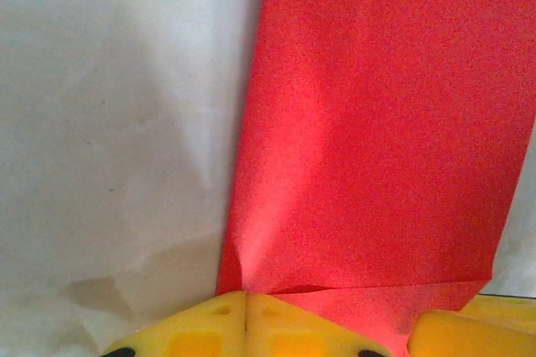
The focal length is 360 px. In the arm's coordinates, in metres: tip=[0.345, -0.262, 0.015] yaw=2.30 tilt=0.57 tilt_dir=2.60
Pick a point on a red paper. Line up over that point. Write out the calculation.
Red paper: pixel (377, 122)
Where the gripper would land: (246, 311)
Error right in the image ≈ 0.038 m
Error up in the image ≈ 0.047 m
Image right, in the arm's axes = (cos(yaw), sin(yaw)) = (cos(2.30), sin(2.30)) = (-0.666, 0.746)
Image up, in the arm's axes = (-sin(yaw), cos(yaw)) = (-0.746, -0.666)
Move = error right × image right + error up × image up = 0.038 × (-0.666, 0.746) + 0.047 × (-0.746, -0.666) = (-0.060, -0.003) m
Goal = tip + move = (0.345, -0.262) + (-0.060, -0.003) = (0.285, -0.265) m
Length of the move = √((-0.060)² + (-0.003)²) = 0.060 m
Lined up already (within 0.02 m)? 0.060 ≥ 0.02, so no
